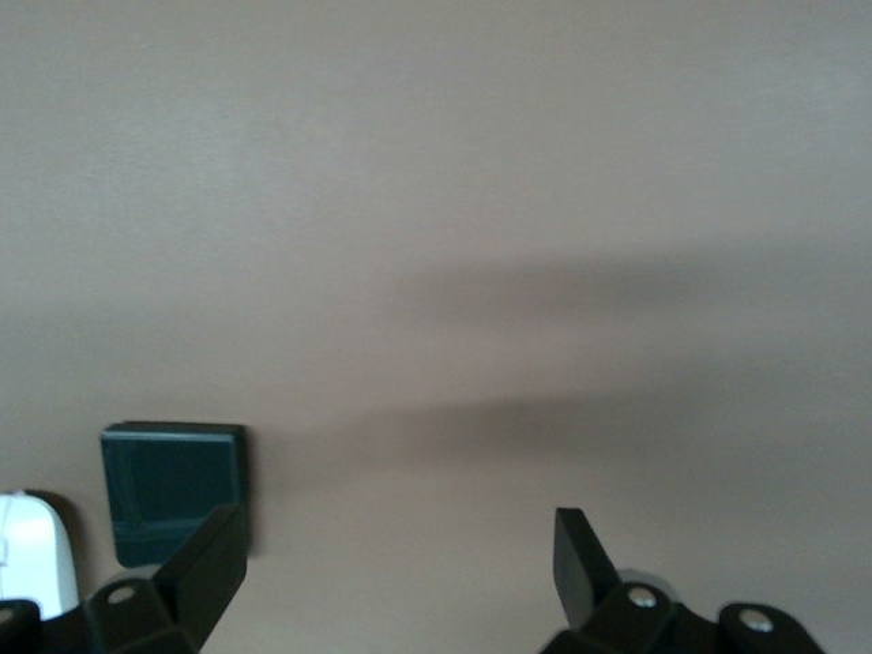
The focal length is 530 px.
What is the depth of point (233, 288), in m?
0.277
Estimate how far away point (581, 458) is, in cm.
29.3
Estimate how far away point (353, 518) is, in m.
0.303
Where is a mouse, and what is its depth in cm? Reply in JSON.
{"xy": [33, 559], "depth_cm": 28.9}
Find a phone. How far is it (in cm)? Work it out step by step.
Location: (175, 488)
Edges: (108, 497), (246, 482)
Apparent span = √((246 − 108)² + (497 − 482)²) = 139 px
Real span ≈ 7.6 cm
Depth = focal length × real span ÷ apparent span = 530 × 7.6 ÷ 139 = 29.0 cm
